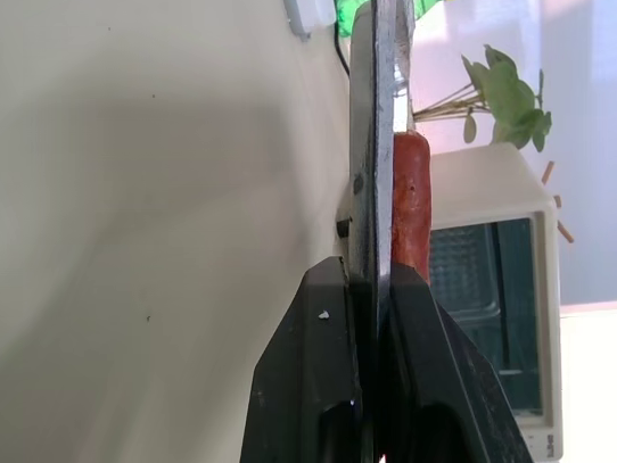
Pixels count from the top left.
| the point at (23, 349)/the tray at (383, 102) closer to camera | the tray at (383, 102) |
| the point at (391, 282) depth | 3.0 inches |
| the point at (541, 331) vs the point at (29, 353) closest | the point at (29, 353) |
| depth of the point at (68, 123) | 4.7 inches |
| depth to the point at (507, 406) | 2.4 inches |
| depth of the point at (422, 299) | 2.8 inches |
